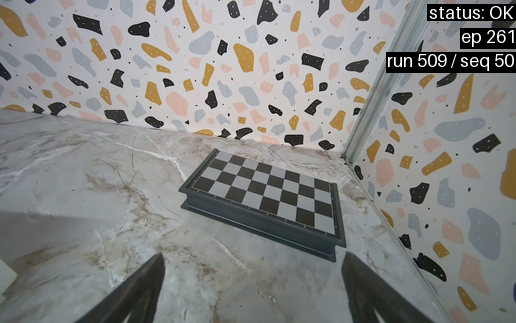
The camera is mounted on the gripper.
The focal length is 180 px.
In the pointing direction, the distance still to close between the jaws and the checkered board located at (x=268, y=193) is 181 millimeters.
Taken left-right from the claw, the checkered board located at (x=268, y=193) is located 20 millimeters right.
